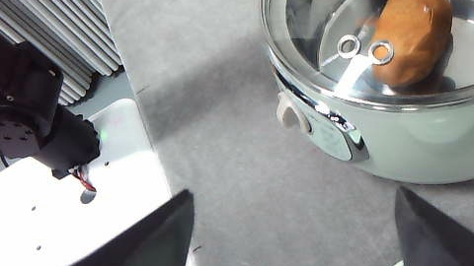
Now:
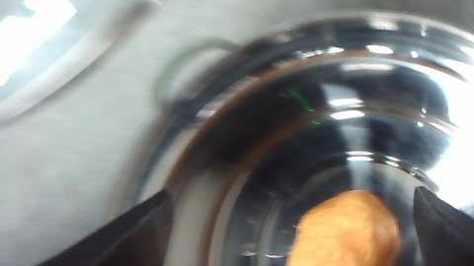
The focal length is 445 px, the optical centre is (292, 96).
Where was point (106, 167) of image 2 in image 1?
[228, 32]
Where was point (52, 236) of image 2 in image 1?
[189, 74]
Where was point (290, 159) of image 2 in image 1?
out of view
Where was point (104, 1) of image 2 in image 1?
out of view
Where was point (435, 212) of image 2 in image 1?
on the gripper
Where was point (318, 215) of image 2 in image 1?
out of view
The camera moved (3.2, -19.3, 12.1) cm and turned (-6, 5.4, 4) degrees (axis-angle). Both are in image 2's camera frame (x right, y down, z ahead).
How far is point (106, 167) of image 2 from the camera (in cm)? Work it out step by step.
Match in image 1: (228, 32)
Lens distortion: small
Corrected for the turn = (228, 32) rotated by (6, -5.4, -4) degrees = (176, -12)
Parallax in y = -12 - 167 = -179 px
Pixels from centre = -12 - 96 = -108 px
Depth = (focal length * move down - pixels from centre * move ahead) / parallax = (445 * (-19.3) - (-108) * 12.1) / (-179) = (-8588.5 - (-1306.8)) / (-179) = -7281.7 / (-179) = 40.7 cm
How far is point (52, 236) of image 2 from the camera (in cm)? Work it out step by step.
Match in image 1: (189, 74)
Lens distortion: small
Corrected for the turn = (189, 74) rotated by (6, -5.4, -4) degrees = (139, 35)
Parallax in y = 35 - 236 = -201 px
Pixels from centre = 35 - 96 = -61 px
Depth = (focal length * move down - pixels from centre * move ahead) / parallax = (445 * (-19.3) - (-61) * 12.1) / (-201) = (-8588.5 - (-738.1)) / (-201) = -7850.4 / (-201) = 39.1 cm
